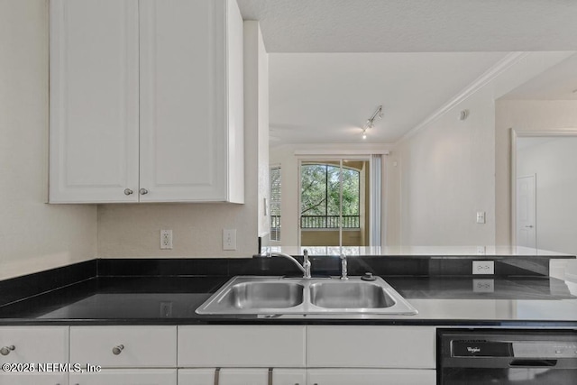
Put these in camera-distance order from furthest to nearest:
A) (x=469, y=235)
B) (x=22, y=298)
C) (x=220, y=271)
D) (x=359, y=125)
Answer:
1. (x=359, y=125)
2. (x=469, y=235)
3. (x=220, y=271)
4. (x=22, y=298)

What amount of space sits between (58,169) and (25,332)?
0.71 meters

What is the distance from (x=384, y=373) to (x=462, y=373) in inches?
11.4

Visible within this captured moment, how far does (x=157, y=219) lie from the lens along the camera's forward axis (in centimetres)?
181

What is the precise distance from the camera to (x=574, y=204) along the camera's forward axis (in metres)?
4.75

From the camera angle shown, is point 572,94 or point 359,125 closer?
point 572,94

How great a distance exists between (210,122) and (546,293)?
1823mm

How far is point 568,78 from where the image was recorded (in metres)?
2.47

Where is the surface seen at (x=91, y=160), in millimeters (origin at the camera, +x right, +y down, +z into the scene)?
(-937, -154, 1456)

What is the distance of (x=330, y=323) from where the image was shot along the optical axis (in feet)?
3.85

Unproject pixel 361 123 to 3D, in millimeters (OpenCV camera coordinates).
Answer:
(1099, -1051, 4633)

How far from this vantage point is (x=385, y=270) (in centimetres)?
182

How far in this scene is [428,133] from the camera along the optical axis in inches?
177

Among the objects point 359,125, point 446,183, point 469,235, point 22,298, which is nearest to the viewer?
point 22,298

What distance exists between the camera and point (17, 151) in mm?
1320

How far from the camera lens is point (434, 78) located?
2.99 metres

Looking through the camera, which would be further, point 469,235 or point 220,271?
point 469,235

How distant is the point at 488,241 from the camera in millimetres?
2967

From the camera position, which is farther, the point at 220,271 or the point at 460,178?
the point at 460,178

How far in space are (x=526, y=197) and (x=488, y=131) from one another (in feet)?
13.7

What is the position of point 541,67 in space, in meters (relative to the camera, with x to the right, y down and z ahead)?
(1.95, -0.97, 2.37)

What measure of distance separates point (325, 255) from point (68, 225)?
4.58 feet

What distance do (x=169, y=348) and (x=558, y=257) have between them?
2.13m
